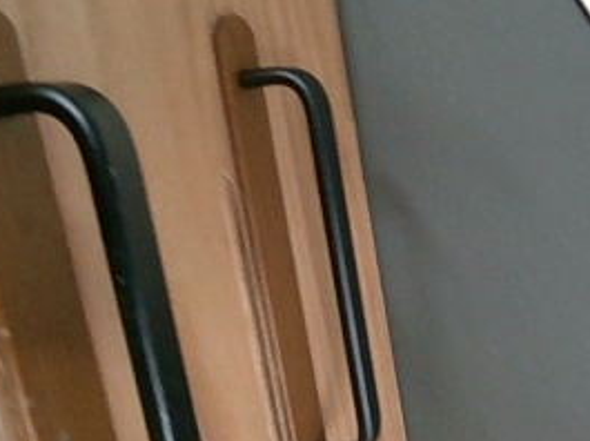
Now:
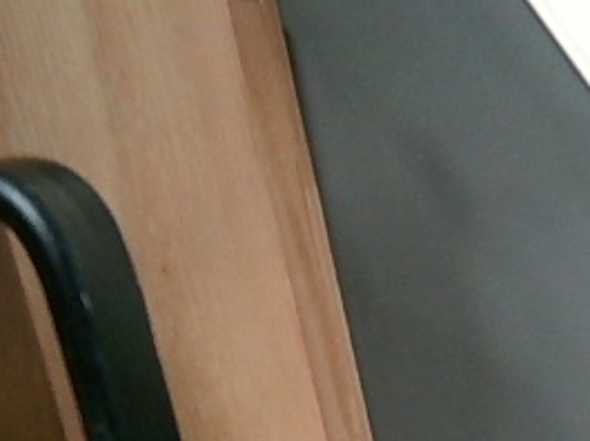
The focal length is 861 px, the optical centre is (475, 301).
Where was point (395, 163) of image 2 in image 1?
[429, 99]
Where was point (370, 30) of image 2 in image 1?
out of view
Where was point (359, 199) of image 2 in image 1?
[393, 130]
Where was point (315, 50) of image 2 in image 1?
out of view
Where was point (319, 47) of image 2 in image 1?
out of view
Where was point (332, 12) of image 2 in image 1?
out of view
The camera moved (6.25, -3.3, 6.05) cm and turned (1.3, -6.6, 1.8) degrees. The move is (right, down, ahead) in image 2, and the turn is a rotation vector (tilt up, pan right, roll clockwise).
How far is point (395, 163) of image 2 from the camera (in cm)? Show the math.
Same point in image 1: (429, 99)
Lens distortion: small
With the camera's turn undone = (429, 99) rotated by (-1.3, 6.6, -1.8) degrees = (522, 119)
Disparity in x = 522 - 395 = 127 px
Pixels from centre = 522 - 475 = 47 px
Depth = (focal length · move right - pixels from centre · move ahead) / disparity = (861 · 6.25 - 47 · 6.05) / 127 = (5381.25 - 284.35) / 127 = 5096.9 / 127 = 40.1 cm
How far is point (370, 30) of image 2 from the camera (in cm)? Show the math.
Same point in image 1: out of view, so can't triangulate
Depth by eye ≈ 38.8 cm
